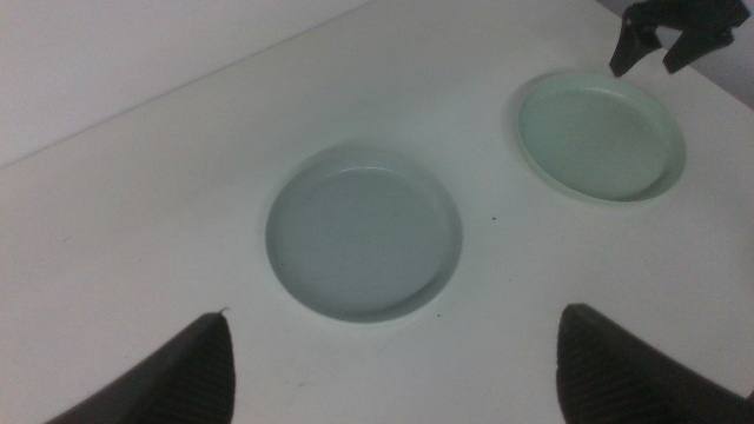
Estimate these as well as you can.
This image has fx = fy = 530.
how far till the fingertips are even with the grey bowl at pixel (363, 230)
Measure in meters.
Roughly 0.382 meters.
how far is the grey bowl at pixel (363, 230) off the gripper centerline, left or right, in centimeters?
Left 1.7 centimeters.
